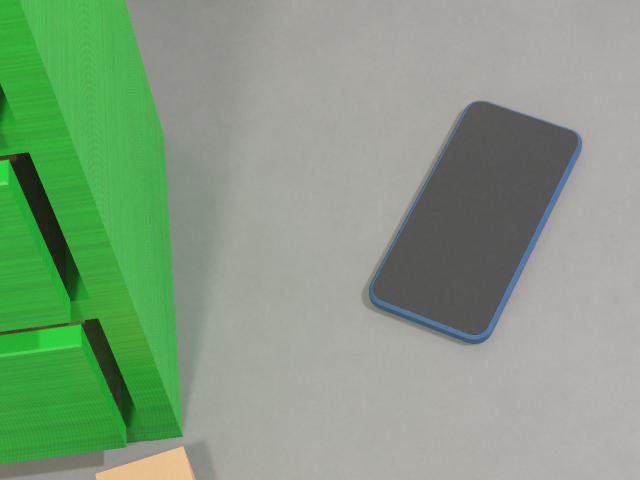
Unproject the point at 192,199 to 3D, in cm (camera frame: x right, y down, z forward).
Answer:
(-7.4, -2.4, 93.4)

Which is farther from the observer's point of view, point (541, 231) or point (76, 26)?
point (541, 231)

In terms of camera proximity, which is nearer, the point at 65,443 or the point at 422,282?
the point at 65,443

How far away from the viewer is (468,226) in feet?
2.947

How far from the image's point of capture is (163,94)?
0.977 m

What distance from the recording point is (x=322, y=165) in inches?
36.97

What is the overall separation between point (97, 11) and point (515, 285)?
0.285 m

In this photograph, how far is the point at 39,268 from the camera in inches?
26.68

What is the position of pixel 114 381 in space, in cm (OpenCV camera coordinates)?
(-10.7, 7.4, 83.2)

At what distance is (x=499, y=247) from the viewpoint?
2.917 ft

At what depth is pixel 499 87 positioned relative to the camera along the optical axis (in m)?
0.958

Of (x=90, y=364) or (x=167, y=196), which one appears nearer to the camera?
(x=90, y=364)

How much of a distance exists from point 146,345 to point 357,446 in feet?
0.460

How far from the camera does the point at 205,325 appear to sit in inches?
34.98

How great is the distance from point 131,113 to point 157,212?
7.5cm

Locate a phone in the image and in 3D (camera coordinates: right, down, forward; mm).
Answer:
(476, 221), at (88, -10, 899)

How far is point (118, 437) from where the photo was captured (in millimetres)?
820

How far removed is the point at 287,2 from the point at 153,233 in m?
0.229
